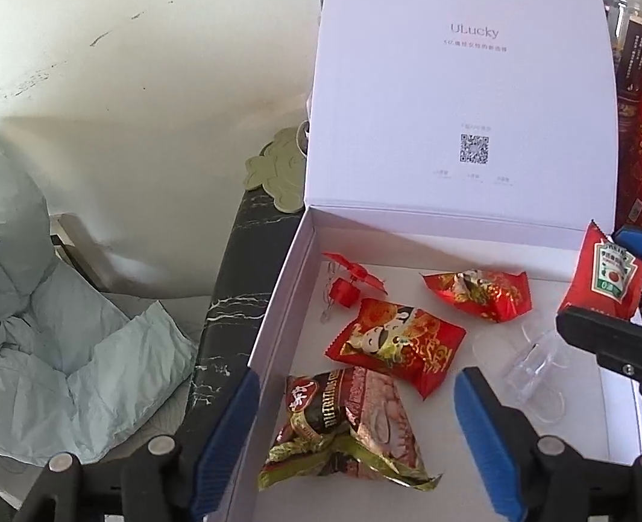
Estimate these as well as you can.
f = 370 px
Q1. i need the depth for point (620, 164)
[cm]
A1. 24.6 cm

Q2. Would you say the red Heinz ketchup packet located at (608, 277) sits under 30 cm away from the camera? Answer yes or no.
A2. Yes

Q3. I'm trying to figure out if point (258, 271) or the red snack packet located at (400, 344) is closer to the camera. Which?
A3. The red snack packet located at (400, 344)

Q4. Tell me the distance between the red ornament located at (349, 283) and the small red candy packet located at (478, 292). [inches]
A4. 3.5 in

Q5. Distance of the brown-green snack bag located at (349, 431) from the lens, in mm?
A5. 162 mm

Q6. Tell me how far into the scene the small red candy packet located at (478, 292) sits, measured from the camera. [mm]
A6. 229 mm

